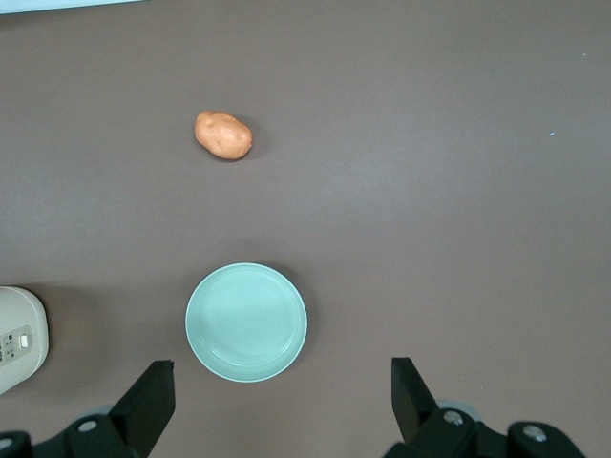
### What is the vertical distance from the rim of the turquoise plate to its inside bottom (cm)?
1.8

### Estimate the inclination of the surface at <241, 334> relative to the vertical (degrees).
89

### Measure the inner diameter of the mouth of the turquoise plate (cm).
18.6

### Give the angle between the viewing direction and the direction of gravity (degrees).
3

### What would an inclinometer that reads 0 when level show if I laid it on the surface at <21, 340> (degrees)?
88

